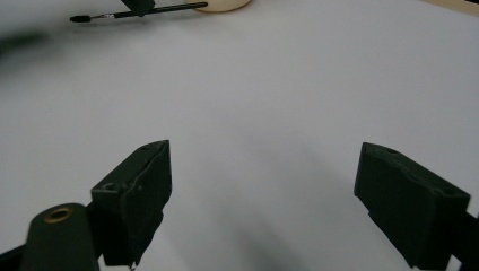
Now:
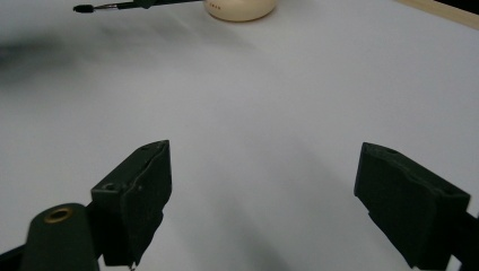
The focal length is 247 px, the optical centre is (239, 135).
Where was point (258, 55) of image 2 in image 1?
[239, 44]
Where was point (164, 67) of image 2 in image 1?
[145, 59]
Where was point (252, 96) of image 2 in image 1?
[234, 82]
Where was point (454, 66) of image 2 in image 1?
[431, 44]
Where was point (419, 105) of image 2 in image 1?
[399, 82]
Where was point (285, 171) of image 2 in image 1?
[268, 151]
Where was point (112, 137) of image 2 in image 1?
[93, 129]
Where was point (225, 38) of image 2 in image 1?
[206, 30]
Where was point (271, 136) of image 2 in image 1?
[254, 118]
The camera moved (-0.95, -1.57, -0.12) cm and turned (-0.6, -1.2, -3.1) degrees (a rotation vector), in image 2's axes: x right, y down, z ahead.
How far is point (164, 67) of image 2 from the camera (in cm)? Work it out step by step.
Match in image 1: (145, 59)
Lens distortion: small
Without the rotation = (145, 59) rotated by (0.6, 1.2, 3.1) degrees = (155, 52)
Disparity in y = 52 - 67 = -15 px
Pixels from centre = 52 - 135 = -83 px
Depth = (focal length · move down - pixels from centre · move ahead) / disparity = (247 · (-1.57) - (-83) · (-0.12)) / (-15) = (-387.79 - 9.96) / (-15) = -397.75 / (-15) = 26.5 cm
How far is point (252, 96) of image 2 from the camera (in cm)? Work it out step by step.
Match in image 1: (234, 82)
Lens distortion: small
Without the rotation = (234, 82) rotated by (0.6, 1.2, 3.1) degrees = (242, 79)
Disparity in y = 79 - 96 = -17 px
Pixels from centre = 79 - 135 = -56 px
Depth = (focal length · move down - pixels from centre · move ahead) / disparity = (247 · (-1.57) - (-56) · (-0.12)) / (-17) = (-387.79 - 6.72) / (-17) = -394.51 / (-17) = 23.2 cm
